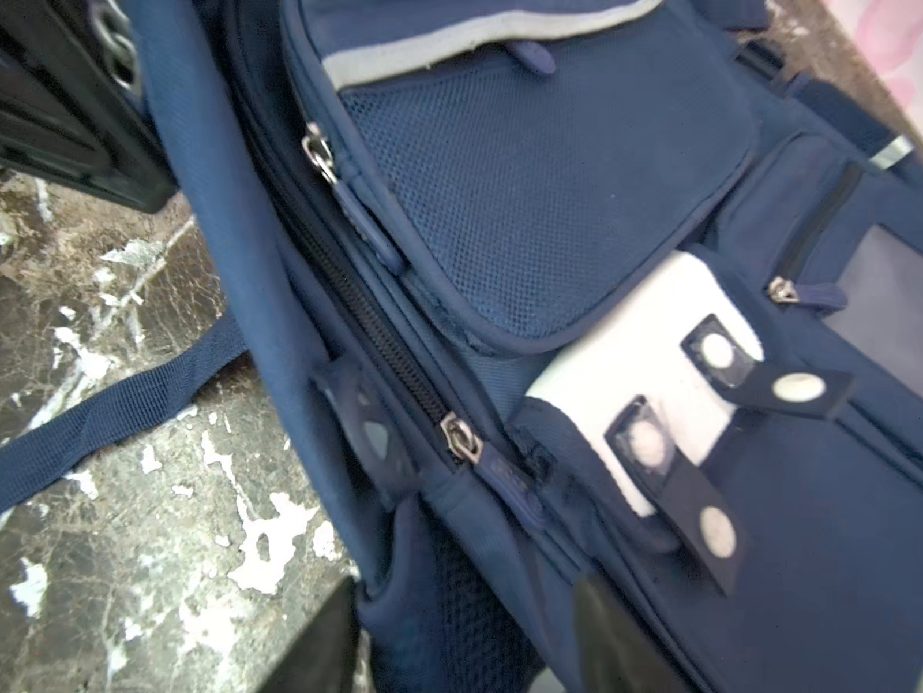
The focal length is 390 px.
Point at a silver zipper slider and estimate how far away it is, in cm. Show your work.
Pixel: (316, 150)
Edge pixels: (306, 127), (334, 184)
Span in pixels = √((334 - 306)² + (184 - 127)²) = 64 px
Physical span ≈ 1.7 cm
Depth = focal length · physical span / span in pixels = 390 · 1.7 / 64 = 10.4 cm
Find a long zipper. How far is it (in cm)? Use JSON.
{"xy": [782, 290], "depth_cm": 17.1}
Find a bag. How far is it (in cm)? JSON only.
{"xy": [613, 455], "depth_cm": 12.2}
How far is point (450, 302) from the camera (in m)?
0.11
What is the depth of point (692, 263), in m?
0.15
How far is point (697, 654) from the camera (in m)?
0.12
